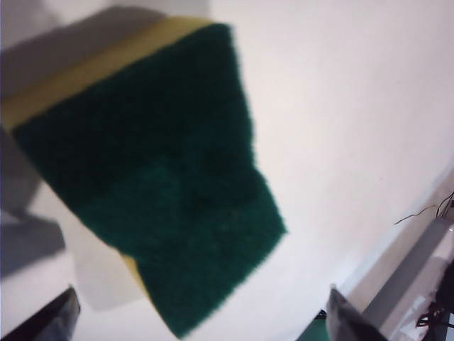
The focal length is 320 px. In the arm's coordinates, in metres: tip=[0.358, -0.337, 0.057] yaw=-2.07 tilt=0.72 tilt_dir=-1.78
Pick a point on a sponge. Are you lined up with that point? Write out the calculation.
Sponge: at (137, 134)
Where the gripper would land, going straight down: (161, 261)
Error right in the image ~ -0.006 m
Error up in the image ~ 0.047 m
Image right, in the arm's axes = (cos(yaw), sin(yaw)) = (cos(-2.07), sin(-2.07)) = (-0.479, -0.878)
Image up, in the arm's axes = (-sin(yaw), cos(yaw)) = (0.878, -0.479)
Move = error right * image right + error up * image up = -0.006 * (-0.479, -0.878) + 0.047 * (0.878, -0.479) = (0.044, -0.017) m
New position = tip + move = (0.358, -0.337) + (0.044, -0.017) = (0.402, -0.354) m
Length of the move = sqrt(0.044**2 + (-0.017)**2) = 0.047 m
Lined up (within 0.02 m)? 0.047 >= 0.02, so no
